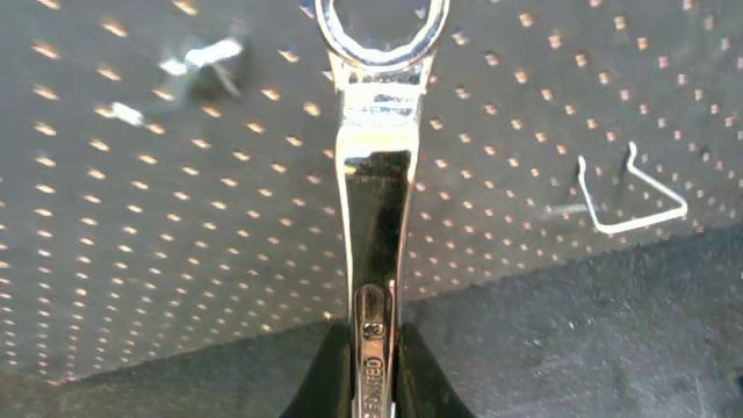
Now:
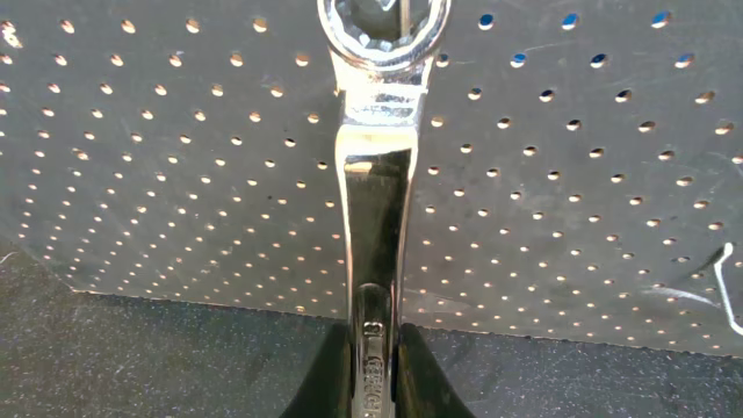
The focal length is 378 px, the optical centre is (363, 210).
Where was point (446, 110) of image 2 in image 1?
[297, 128]
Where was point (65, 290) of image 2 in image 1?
[45, 386]
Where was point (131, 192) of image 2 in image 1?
[64, 279]
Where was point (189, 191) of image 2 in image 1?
[116, 261]
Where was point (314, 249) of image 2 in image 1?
[250, 273]
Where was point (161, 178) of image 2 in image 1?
[85, 258]
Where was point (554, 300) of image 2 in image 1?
[474, 247]
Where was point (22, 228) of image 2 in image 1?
out of view
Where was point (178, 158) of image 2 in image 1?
[91, 237]
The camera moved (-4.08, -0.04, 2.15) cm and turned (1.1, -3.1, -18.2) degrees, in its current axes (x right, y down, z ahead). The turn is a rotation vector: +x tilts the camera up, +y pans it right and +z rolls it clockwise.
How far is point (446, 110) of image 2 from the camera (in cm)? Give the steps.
Match in image 1: (297, 128)
Lens distortion: small
Without the rotation = (297, 128) rotated by (-1.1, 3.1, 18.2) degrees = (345, 123)
Shift in x = 345 - 446 = -101 px
Pixels from centre = 345 - 363 = -18 px
Depth = (focal length · move right - pixels from centre · move ahead) / shift = (378 · (-4.08) - (-18) · 2.15) / (-101) = (-1542.24 - (-38.7)) / (-101) = -1503.54 / (-101) = 14.9 cm
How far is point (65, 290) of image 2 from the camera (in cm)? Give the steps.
Match in image 1: (45, 386)
Lens distortion: small
Without the rotation = (45, 386) rotated by (-1.1, 3.1, 18.2) degrees = (39, 285)
Shift in x = 39 - 65 = -26 px
Pixels from centre = 39 - 363 = -324 px
Depth = (focal length · move right - pixels from centre · move ahead) / shift = (378 · (-4.08) - (-324) · 2.15) / (-26) = (-1542.24 - (-696.6)) / (-26) = -845.64 / (-26) = 32.5 cm
